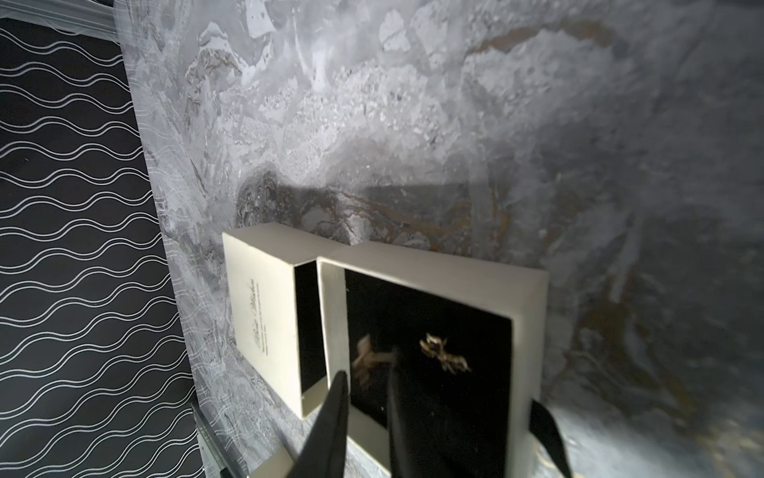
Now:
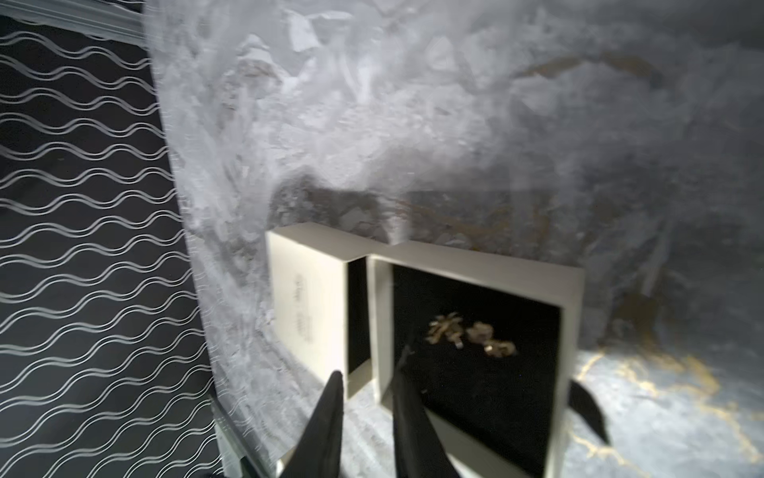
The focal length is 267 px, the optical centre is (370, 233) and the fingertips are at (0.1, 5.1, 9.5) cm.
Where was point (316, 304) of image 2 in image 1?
[269, 312]
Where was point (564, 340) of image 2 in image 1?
[516, 356]
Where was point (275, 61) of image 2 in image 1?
[234, 50]
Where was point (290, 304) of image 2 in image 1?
[247, 312]
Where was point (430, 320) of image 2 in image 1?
[384, 331]
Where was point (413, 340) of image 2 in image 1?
[369, 354]
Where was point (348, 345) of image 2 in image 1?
[300, 358]
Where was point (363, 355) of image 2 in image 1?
[321, 368]
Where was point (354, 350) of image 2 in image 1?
[311, 363]
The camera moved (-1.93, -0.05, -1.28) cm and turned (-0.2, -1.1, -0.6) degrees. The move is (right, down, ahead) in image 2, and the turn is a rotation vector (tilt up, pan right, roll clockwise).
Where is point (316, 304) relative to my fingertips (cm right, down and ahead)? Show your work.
In image 1: (269, 312)
Lens distortion: small
Corrected for the turn = (269, 312) rotated by (0.2, 1.1, 0.6) degrees = (274, 309)
Parallax in x = 274 - 316 = -42 px
Pixels from centre = 274 - 370 = -96 px
Depth = (focal length × move right - pixels from centre × move ahead) / parallax = (267 × (-1.93) - (-96) × (-1.28)) / (-42) = (-515.31 - 122.88) / (-42) = -638.19 / (-42) = 15.2 cm
Right of the camera ≈ -3.1 cm
Down from the camera ≈ 3.7 cm
Offset = (right, down, depth) - fingertips = (-3.1, 3.7, 15.2) - (0.1, 5.1, 9.5) = (-3.2, -1.4, 5.7) cm
Is that point where the fingertips would close? no
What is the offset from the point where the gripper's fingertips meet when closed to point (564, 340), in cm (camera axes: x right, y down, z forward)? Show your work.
In image 1: (516, 356)
Lens distortion: small
Corrected for the turn = (516, 356) rotated by (0.2, 1.1, 0.6) degrees = (521, 358)
Parallax in x = 521 - 564 = -43 px
Pixels from centre = 521 - 370 = 151 px
Depth = (focal length × move right - pixels from centre × move ahead) / parallax = (267 × (-1.93) - 151 × (-1.28)) / (-43) = (-515.31 - (-193.28)) / (-43) = -322.03 / (-43) = 7.5 cm
Right of the camera ≈ 5.5 cm
Down from the camera ≈ 2.8 cm
Offset = (right, down, depth) - fingertips = (5.5, 2.8, 7.5) - (0.1, 5.1, 9.5) = (5.4, -2.3, -2.0) cm
Is that point where the fingertips would close? no
